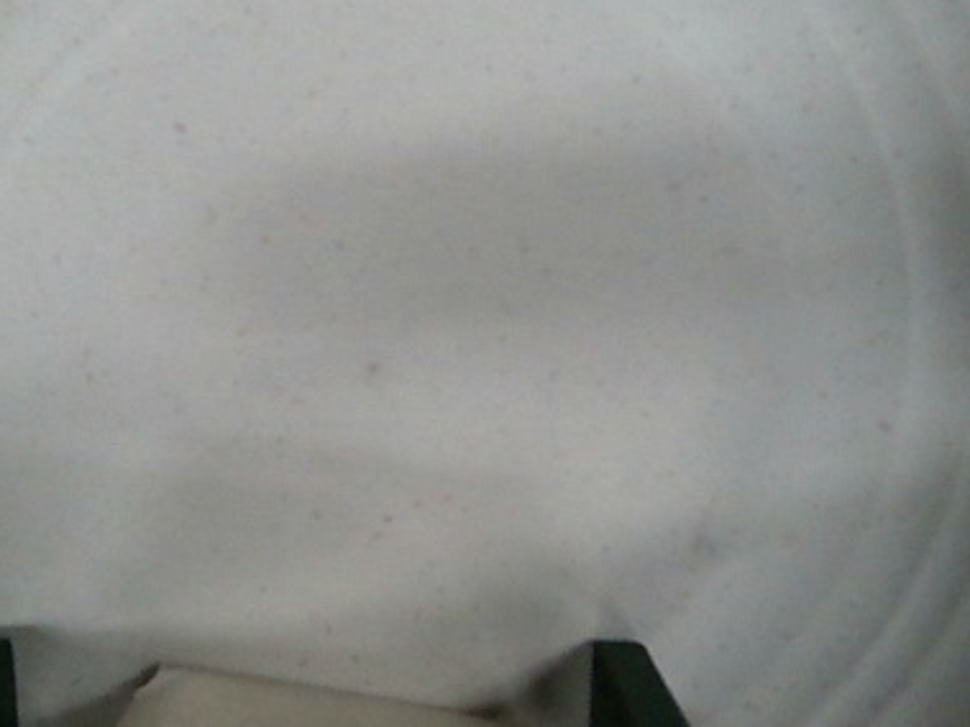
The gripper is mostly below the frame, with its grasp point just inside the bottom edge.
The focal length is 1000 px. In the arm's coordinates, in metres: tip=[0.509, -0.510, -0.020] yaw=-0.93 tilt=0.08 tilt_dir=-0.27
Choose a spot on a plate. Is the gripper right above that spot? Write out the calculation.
Plate: pixel (392, 200)
Spot straight below the gripper: (301, 703)
Error right in the image ≈ 0.014 m
Error up in the image ≈ 0.081 m
Image right, in the arm's axes = (cos(yaw), sin(yaw)) = (cos(-0.93), sin(-0.93)) = (0.598, -0.802)
Image up, in the arm's axes = (-sin(yaw), cos(yaw)) = (0.802, 0.598)
Move = error right × image right + error up × image up = 0.014 × (0.598, -0.802) + 0.081 × (0.802, 0.598) = (0.073, 0.037) m
Goal = tip + move = (0.509, -0.510) + (0.073, 0.037) = (0.582, -0.473) m
Length of the move = √(0.073² + 0.037²) = 0.082 m
Lined up (within 0.02 m)? 0.082 ≥ 0.02, so no
